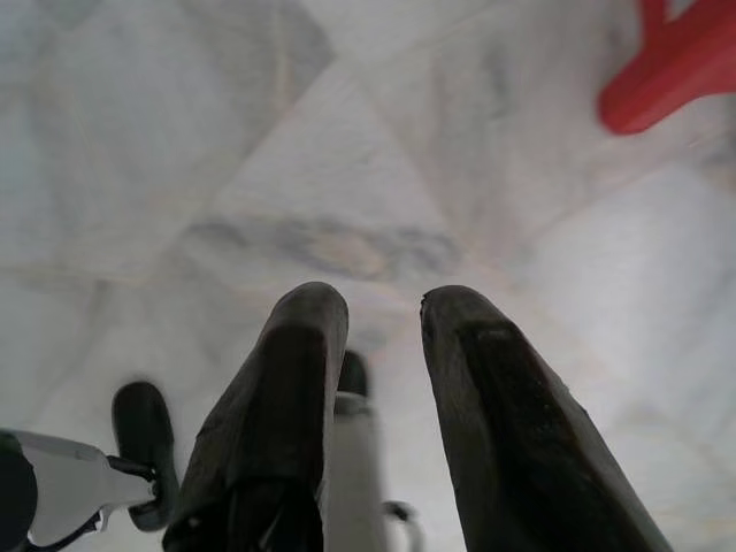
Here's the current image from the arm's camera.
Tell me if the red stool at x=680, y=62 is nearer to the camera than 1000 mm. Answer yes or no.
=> yes
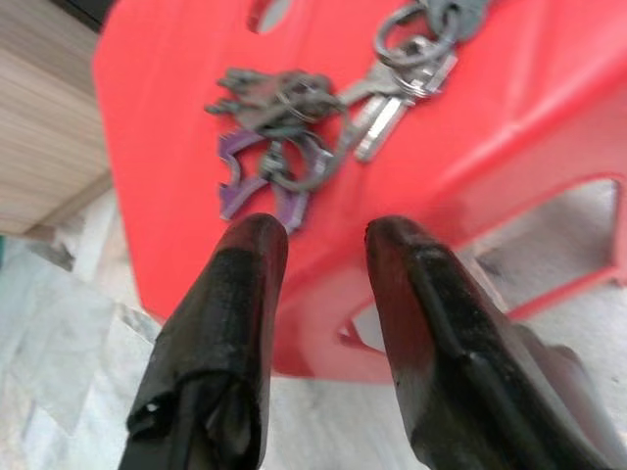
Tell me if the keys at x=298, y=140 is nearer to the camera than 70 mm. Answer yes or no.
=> no
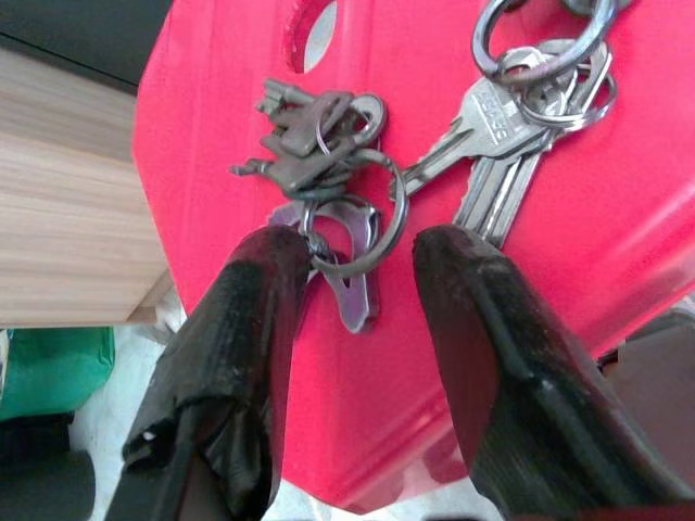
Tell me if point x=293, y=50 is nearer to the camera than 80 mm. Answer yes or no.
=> no
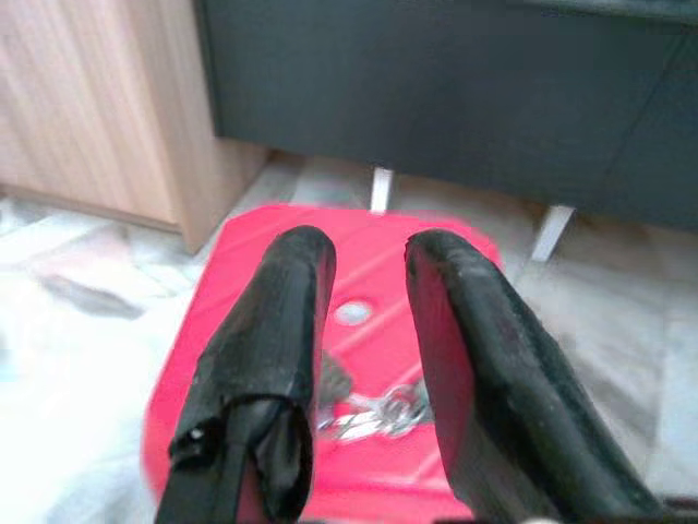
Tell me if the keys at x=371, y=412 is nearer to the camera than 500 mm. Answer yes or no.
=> yes
